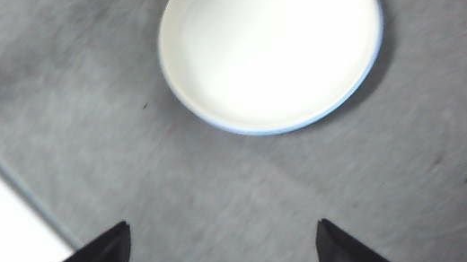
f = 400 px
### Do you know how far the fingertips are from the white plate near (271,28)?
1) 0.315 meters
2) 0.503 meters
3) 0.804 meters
1) 0.315 meters

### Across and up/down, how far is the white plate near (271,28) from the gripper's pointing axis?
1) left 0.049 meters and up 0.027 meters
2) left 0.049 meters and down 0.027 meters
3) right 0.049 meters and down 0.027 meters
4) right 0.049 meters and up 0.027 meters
4) right 0.049 meters and up 0.027 meters

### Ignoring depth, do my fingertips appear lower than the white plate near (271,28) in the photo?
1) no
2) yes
2) yes

